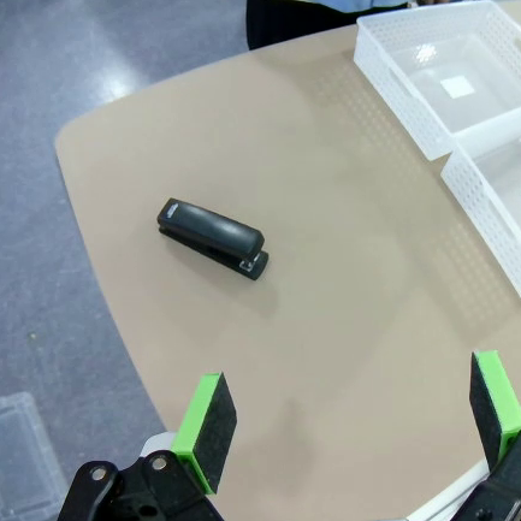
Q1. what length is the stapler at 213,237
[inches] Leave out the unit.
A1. 4.7

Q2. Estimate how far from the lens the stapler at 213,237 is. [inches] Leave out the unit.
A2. 16.0

